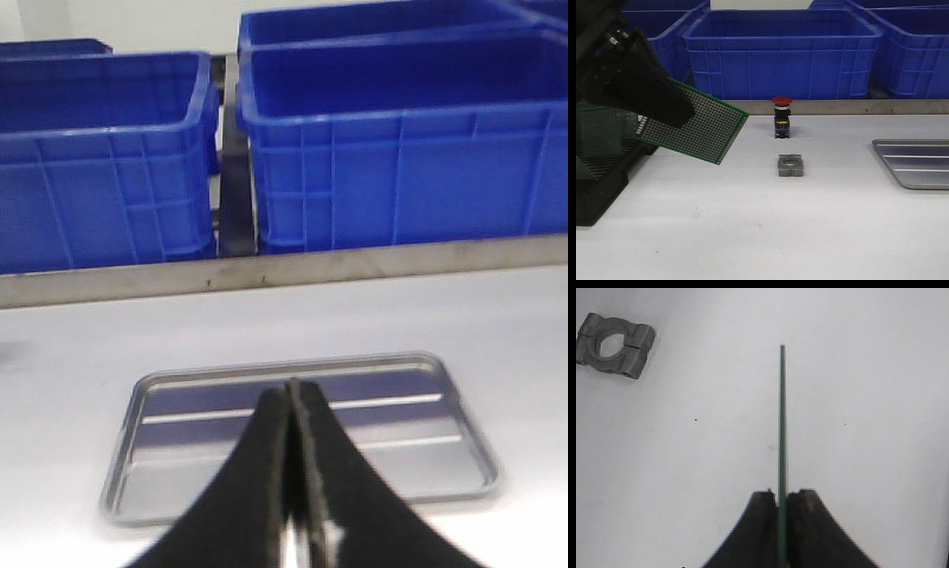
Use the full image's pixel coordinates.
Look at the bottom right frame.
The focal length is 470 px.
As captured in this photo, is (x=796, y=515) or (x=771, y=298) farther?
(x=771, y=298)

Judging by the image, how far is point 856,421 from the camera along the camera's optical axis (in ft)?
0.929

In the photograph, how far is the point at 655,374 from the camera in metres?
0.316

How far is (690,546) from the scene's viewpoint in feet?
0.904

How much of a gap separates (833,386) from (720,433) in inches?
3.04

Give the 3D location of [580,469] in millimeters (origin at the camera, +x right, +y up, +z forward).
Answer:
(-114, -26, 302)

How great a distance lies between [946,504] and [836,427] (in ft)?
0.250

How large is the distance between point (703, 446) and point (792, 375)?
0.238 feet

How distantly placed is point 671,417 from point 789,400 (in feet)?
0.252

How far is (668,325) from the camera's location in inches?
12.88

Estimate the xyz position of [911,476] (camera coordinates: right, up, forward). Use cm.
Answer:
(8.6, -2.8, 26.7)

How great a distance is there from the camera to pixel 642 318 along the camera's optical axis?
33.2 centimetres

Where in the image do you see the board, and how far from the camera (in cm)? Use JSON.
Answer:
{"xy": [781, 428], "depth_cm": 28.2}

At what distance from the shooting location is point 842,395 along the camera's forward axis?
290 mm

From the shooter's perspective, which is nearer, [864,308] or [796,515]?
[796,515]

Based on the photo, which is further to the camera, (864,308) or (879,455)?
(864,308)

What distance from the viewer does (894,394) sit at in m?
0.285

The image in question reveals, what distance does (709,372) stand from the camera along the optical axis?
0.310m
